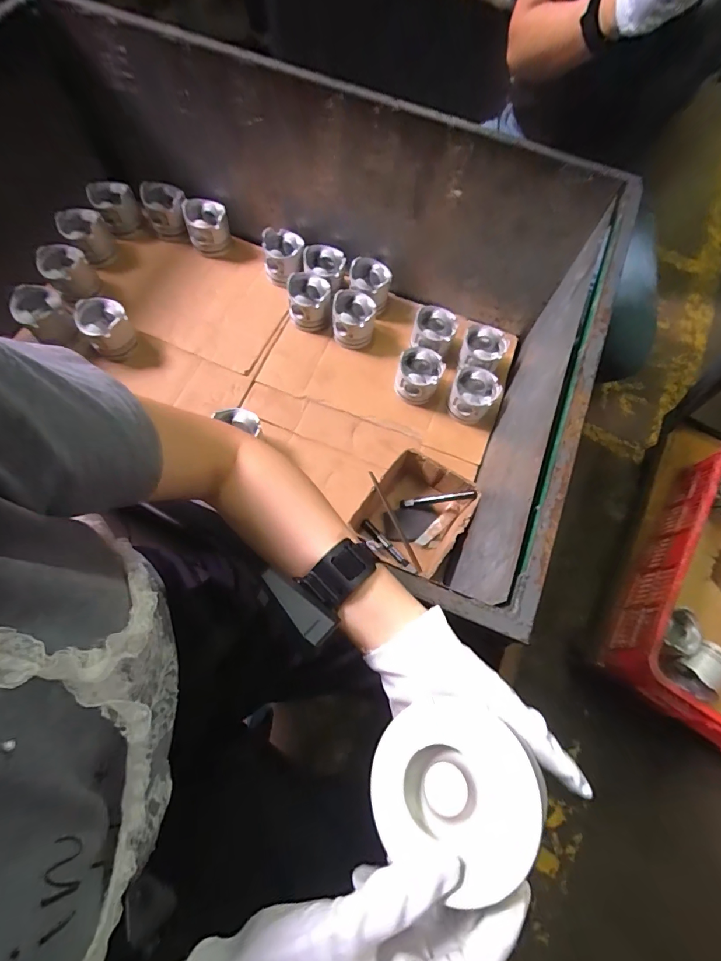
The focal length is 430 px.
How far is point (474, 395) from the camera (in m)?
0.868
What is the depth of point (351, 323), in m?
0.920
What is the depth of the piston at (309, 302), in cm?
95.8
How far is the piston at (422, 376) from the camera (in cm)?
90.5
